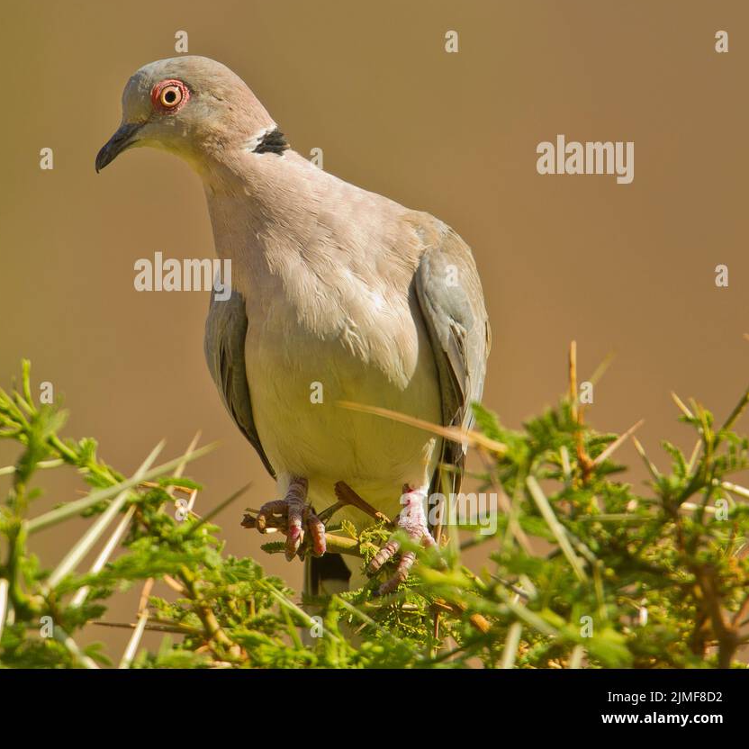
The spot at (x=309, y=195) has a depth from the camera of 485 mm.
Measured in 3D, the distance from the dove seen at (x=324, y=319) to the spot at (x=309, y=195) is 41 mm.
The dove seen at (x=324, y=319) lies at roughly 465 mm from the camera.
